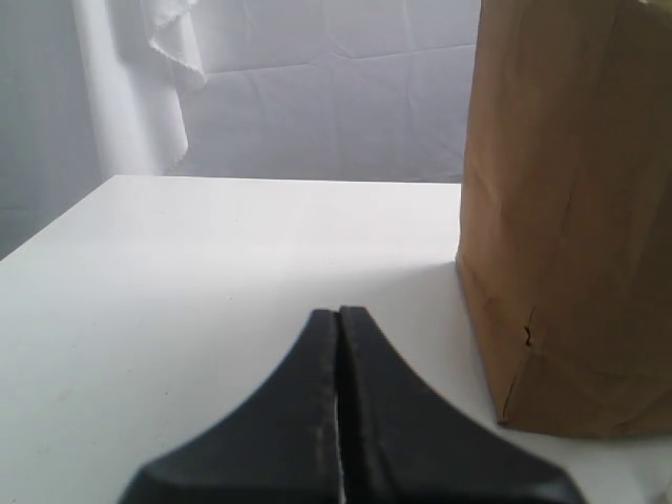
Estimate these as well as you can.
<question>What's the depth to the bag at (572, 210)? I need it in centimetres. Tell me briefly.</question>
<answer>Approximately 24.2 centimetres.</answer>
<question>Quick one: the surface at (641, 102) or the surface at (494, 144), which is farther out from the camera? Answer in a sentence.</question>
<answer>The surface at (494, 144) is further.</answer>
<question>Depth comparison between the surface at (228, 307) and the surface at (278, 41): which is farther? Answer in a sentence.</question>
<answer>The surface at (278, 41) is further.</answer>
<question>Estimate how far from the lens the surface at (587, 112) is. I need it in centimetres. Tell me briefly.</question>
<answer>21.9 centimetres from the camera.</answer>
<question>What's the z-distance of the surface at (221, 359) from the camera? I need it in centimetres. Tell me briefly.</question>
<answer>38.7 centimetres from the camera.</answer>
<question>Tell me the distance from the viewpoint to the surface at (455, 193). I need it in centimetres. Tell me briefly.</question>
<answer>Looks like 62.0 centimetres.</answer>
